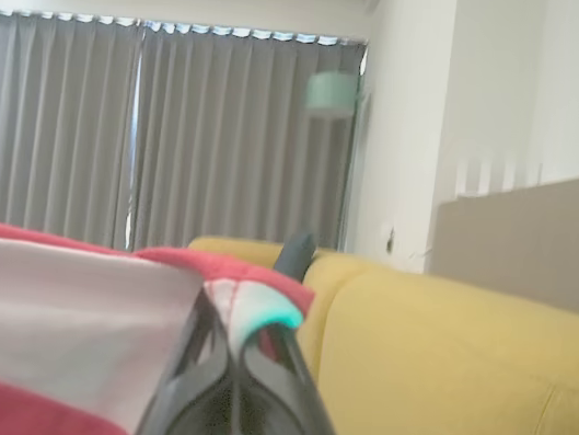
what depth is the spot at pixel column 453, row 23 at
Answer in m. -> roughly 1.819 metres
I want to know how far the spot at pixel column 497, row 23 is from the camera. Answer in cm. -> roughly 181.8 centimetres
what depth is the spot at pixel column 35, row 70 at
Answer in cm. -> roughly 375.1 centimetres
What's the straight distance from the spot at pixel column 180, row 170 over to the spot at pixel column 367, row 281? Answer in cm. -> roughly 272.8 centimetres
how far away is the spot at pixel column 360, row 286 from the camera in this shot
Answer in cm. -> roughly 127.3 centimetres
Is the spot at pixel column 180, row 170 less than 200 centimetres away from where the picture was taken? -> nope
